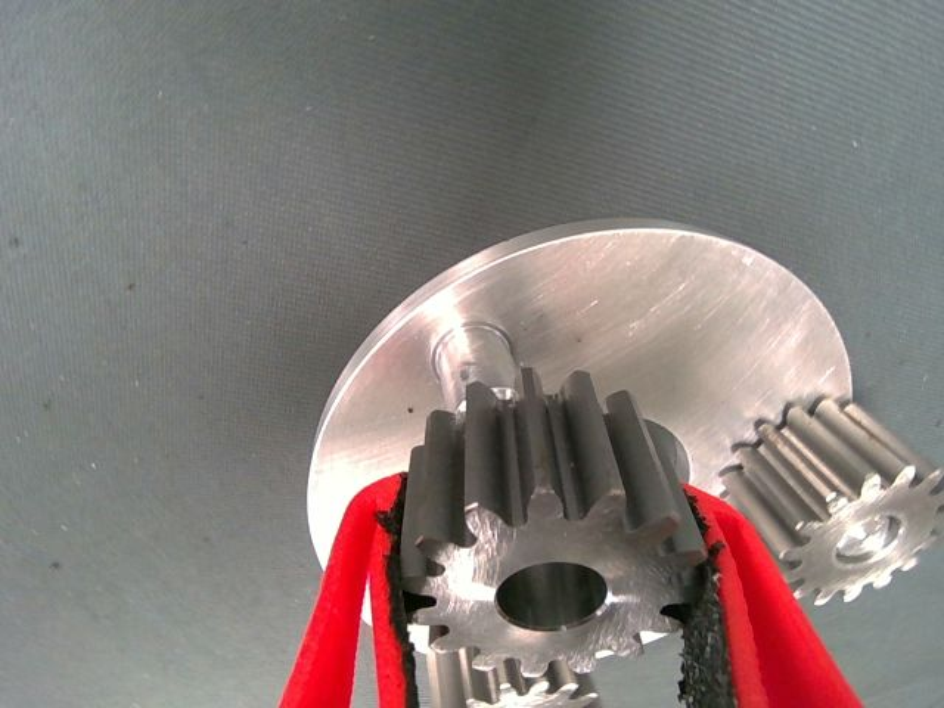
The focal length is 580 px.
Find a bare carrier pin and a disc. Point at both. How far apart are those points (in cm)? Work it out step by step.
Bare carrier pin: pixel (469, 356), depth ≈ 11.0 cm
Disc: pixel (621, 317), depth ≈ 12.1 cm
Difference across the image ≈ 3.3 cm
Depth difference = 12.1 − 11.0 = 1.1 cm
Total distance = √(difference across the image² + depth difference²) = √(3.3² + 1.1²) = 3.5 cm
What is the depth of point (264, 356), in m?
0.116
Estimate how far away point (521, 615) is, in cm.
8.4
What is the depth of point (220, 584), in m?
0.144
